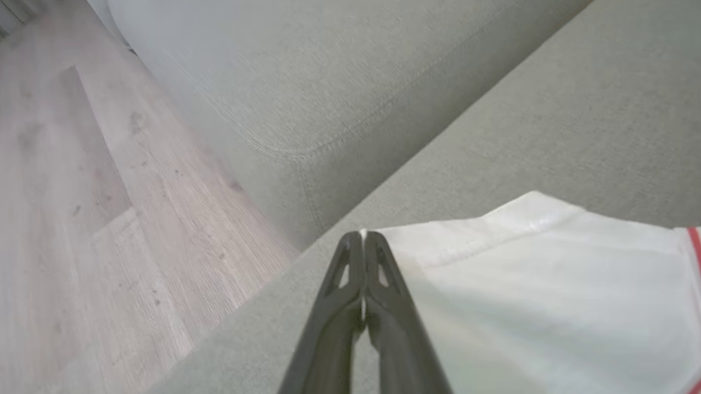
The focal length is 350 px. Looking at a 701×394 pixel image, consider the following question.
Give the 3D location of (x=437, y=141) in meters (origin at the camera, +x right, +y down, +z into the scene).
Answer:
(0.075, -0.048, 0.295)

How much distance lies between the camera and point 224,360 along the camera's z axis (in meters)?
0.222

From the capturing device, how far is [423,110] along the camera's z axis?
1.285ft

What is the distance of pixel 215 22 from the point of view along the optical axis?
1.796 ft

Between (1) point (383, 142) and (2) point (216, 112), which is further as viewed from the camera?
(2) point (216, 112)

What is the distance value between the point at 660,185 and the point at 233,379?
28.3 centimetres

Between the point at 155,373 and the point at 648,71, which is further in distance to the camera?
the point at 155,373

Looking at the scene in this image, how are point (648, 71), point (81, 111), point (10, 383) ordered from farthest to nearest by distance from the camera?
point (81, 111), point (10, 383), point (648, 71)

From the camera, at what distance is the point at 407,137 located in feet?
1.278

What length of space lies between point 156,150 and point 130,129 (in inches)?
7.87

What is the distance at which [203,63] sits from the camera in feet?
1.673

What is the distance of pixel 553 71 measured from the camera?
0.294 m

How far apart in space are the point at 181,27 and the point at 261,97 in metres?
0.304

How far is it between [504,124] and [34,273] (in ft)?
3.753

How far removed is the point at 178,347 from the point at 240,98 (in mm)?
494

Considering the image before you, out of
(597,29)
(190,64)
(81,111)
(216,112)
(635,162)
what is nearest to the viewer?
(635,162)

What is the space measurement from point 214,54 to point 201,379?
44.3cm

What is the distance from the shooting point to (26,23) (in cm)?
239.0

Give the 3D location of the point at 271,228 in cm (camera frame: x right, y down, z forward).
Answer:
(-17.1, 6.8, 74.7)

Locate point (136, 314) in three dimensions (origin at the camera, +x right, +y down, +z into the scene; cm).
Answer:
(-44.8, 24.6, 71.2)

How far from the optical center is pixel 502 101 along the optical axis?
0.295m

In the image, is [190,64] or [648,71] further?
[190,64]

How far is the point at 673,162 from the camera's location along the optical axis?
0.197 m
